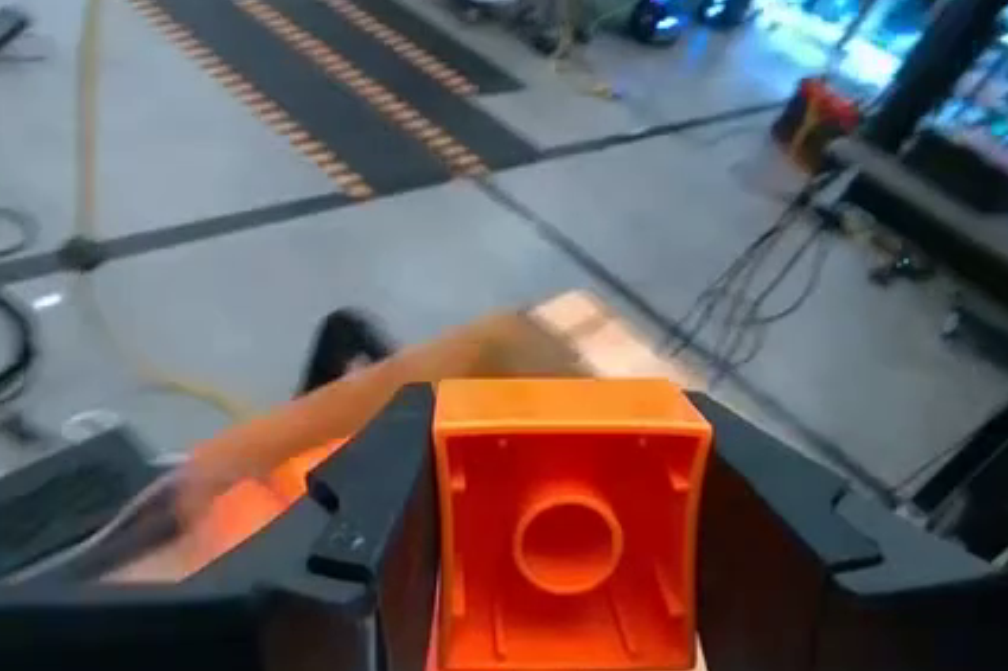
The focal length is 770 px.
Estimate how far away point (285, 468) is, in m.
0.383
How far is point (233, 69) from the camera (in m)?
2.587
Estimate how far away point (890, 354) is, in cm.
265.7
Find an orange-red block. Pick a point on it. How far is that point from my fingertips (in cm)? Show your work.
Where the fingertips would meet: at (557, 438), depth ~ 11.0 cm
Orange-red block: at (568, 534), depth ~ 8.7 cm
Forward = object depth - fingertip depth = 8.7 - 11.0 = -2.3 cm
Right of the fingertips ~ -0.1 cm
Down from the fingertips ~ 0.7 cm
Total distance = sqrt(forward**2 + right**2 + down**2) = sqrt((-2.3)**2 + (-0.1)**2 + 0.7**2) = 2.4 cm
